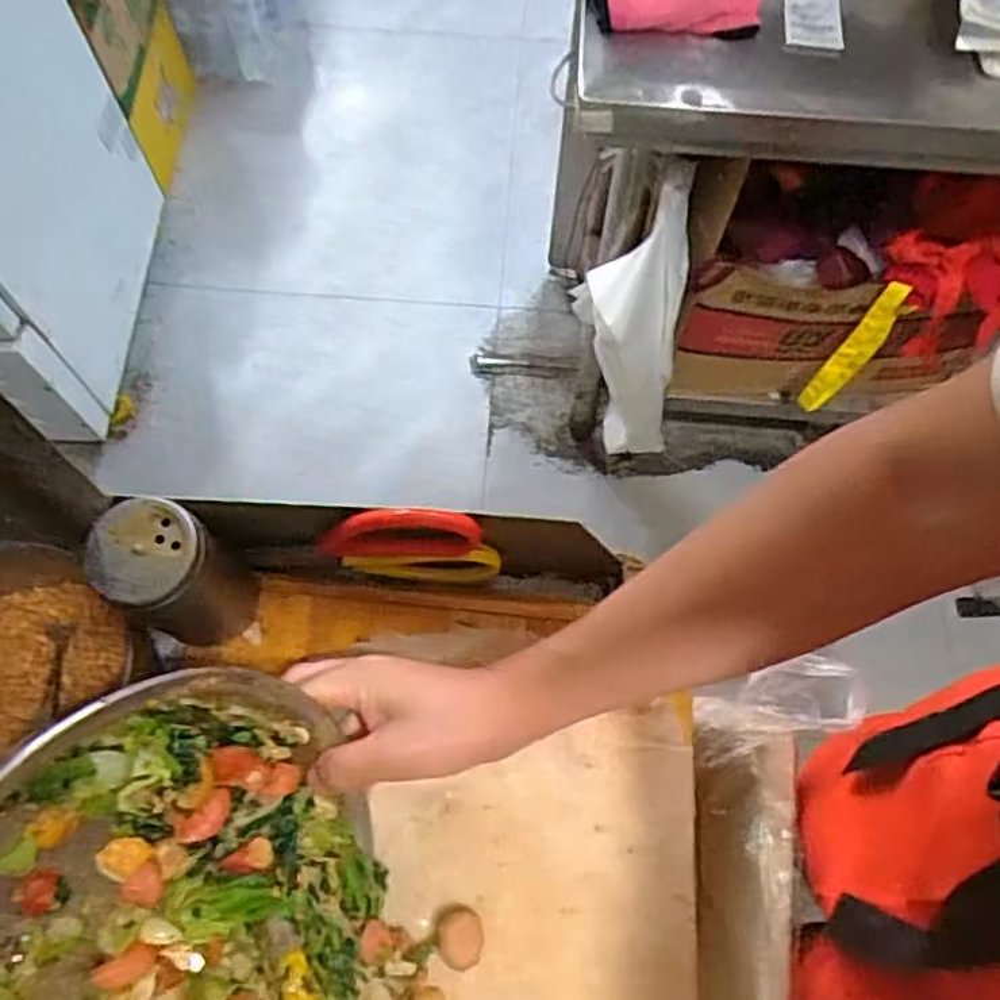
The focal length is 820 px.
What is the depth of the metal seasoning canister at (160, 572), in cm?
50.1
